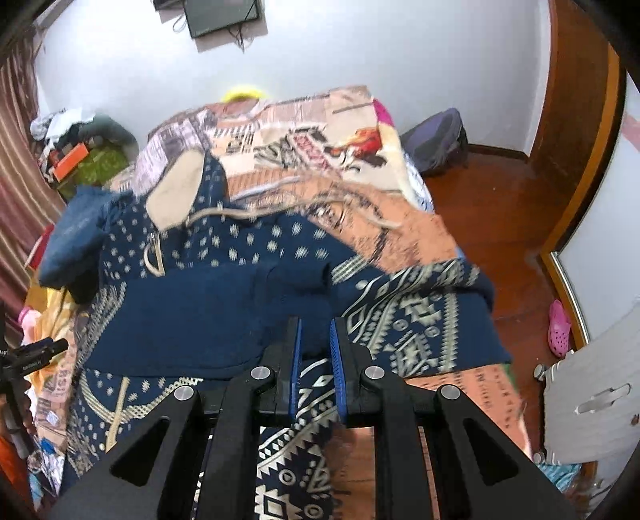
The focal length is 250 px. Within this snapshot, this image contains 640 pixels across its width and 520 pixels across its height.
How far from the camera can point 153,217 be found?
1.086 ft

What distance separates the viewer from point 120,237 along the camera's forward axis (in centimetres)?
31.2

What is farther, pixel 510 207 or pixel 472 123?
pixel 472 123

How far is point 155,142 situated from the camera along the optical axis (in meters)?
0.569

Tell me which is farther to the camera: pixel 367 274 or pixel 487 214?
pixel 487 214

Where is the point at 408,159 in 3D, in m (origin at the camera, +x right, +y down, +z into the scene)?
(0.272, -0.299, 0.622)

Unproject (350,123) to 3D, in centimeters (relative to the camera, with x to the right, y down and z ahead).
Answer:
(10.2, -38.1, 58.6)

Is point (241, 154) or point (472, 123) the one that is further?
point (472, 123)

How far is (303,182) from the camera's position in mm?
324

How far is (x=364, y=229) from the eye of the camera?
0.272 m

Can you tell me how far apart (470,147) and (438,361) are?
1835 mm

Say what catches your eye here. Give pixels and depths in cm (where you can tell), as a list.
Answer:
- sweater [224,303]
- beige-lined hood [175,192]: 35.1 cm
- dark backpack [435,140]: 109.8 cm
- bed [400,223]: 28.4 cm
- pink shoe [558,327]

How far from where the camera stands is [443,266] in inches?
8.33

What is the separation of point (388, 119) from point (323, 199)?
540mm

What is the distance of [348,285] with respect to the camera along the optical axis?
202mm

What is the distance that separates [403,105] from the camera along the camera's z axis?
3.967 feet

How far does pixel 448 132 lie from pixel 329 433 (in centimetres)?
142.4

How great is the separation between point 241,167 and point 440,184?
3.878 feet
